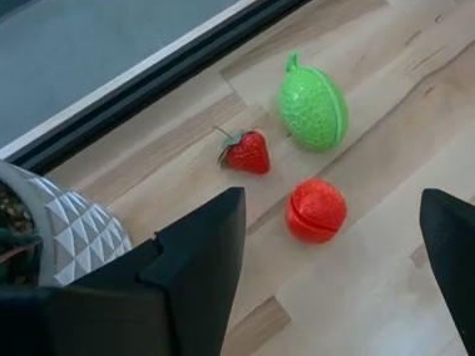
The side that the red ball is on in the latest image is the right.
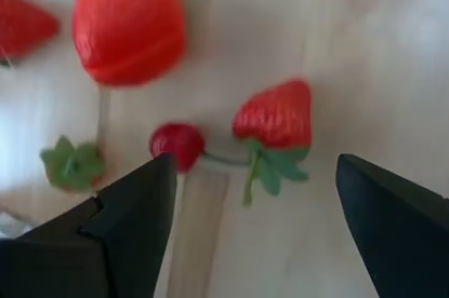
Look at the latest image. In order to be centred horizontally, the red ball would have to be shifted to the right.
